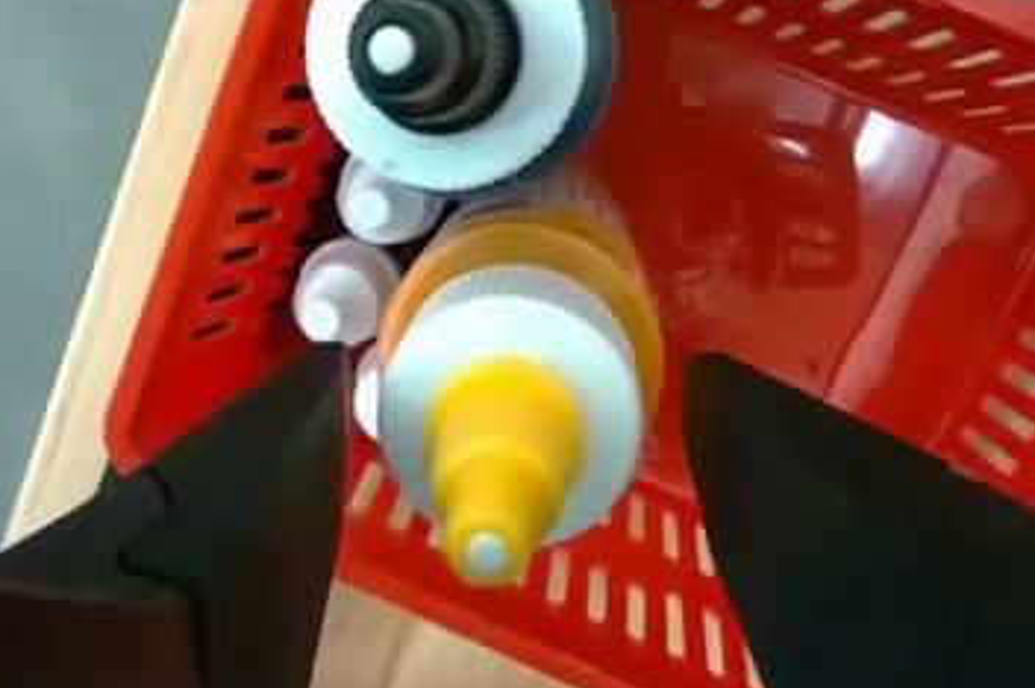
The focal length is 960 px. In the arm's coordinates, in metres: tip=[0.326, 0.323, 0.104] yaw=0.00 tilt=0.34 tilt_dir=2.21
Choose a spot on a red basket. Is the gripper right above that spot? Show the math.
Red basket: at (1015, 298)
Spot straight below the gripper: (519, 387)
Error right in the picture ≈ 0.083 m
Error up in the picture ≈ 0.000 m
Picture right, in the arm's axes = (cos(yaw), sin(yaw)) = (cos(0.00), sin(0.00)) = (1.000, 0.000)
Picture up, in the arm's axes = (-sin(yaw), cos(yaw)) = (0.000, 1.000)
Move = error right × picture right + error up × picture up = 0.083 × (1.000, 0.000) + 0.000 × (0.000, 1.000) = (0.083, 0.000) m
New position = tip + move = (0.326, 0.323) + (0.083, 0.000) = (0.409, 0.323) m
Length of the move = √(0.083² + 0.000²) = 0.083 m
Lined up (within 0.02 m)? 0.083 ≥ 0.02, so no
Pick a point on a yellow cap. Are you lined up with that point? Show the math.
Yellow cap: at (513, 389)
Spot straight below the gripper: (519, 387)
Error right in the picture ≈ 0.002 m
Error up in the picture ≈ 0.005 m
Picture right, in the arm's axes = (cos(yaw), sin(yaw)) = (cos(0.00), sin(0.00)) = (1.000, 0.000)
Picture up, in the arm's axes = (-sin(yaw), cos(yaw)) = (0.000, 1.000)
Move = error right × picture right + error up × picture up = 0.002 × (1.000, 0.000) + 0.005 × (0.000, 1.000) = (0.002, 0.005) m
New position = tip + move = (0.326, 0.323) + (0.002, 0.005) = (0.328, 0.328) m
Length of the move = √(0.002² + 0.005²) = 0.005 m
Lined up (within 0.02 m)? 0.005 < 0.02, so yes
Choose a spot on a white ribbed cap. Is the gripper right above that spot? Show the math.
White ribbed cap: at (557, 36)
Spot straight below the gripper: (519, 387)
Error right in the picture ≈ 0.005 m
Error up in the picture ≈ 0.038 m
Picture right, in the arm's axes = (cos(yaw), sin(yaw)) = (cos(0.00), sin(0.00)) = (1.000, 0.000)
Picture up, in the arm's axes = (-sin(yaw), cos(yaw)) = (0.000, 1.000)
Move = error right × picture right + error up × picture up = 0.005 × (1.000, 0.000) + 0.038 × (0.000, 1.000) = (0.005, 0.038) m
New position = tip + move = (0.326, 0.323) + (0.005, 0.038) = (0.331, 0.361) m
Length of the move = √(0.005² + 0.038²) = 0.038 m
Lined up (within 0.02 m)? 0.038 ≥ 0.02, so no
